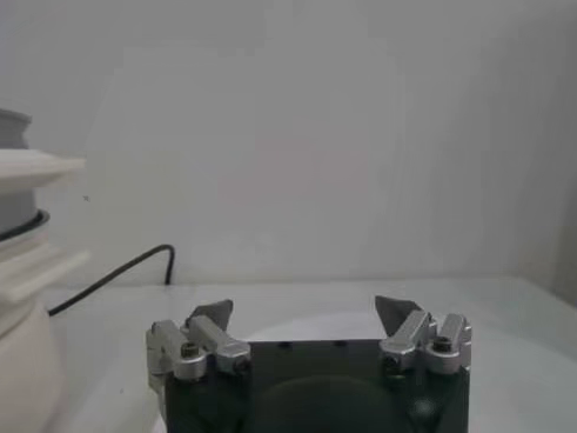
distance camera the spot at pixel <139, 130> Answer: 53.3 cm.
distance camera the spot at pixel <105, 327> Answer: 44.1 cm.
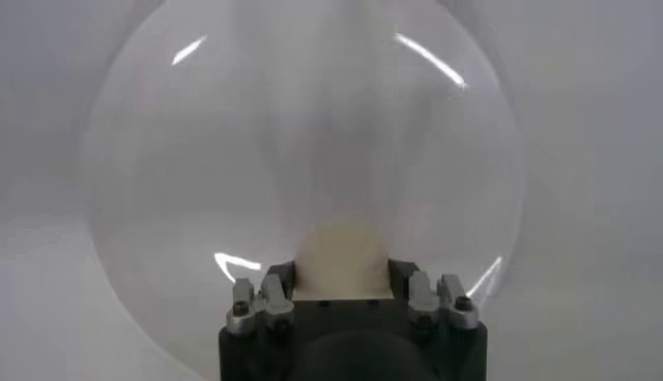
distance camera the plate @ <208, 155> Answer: 27.4 cm.
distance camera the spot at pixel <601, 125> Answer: 30.3 cm.
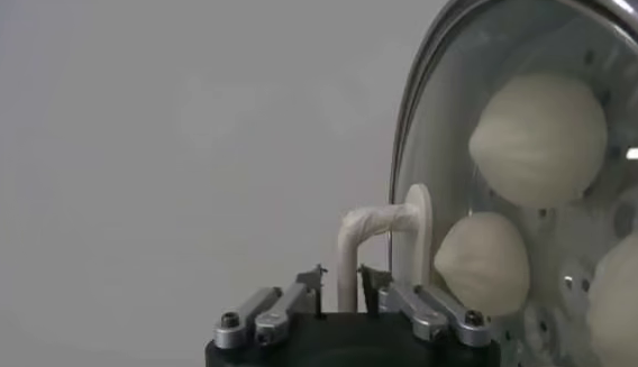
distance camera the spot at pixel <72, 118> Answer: 48.4 cm.
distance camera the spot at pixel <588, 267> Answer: 20.3 cm.
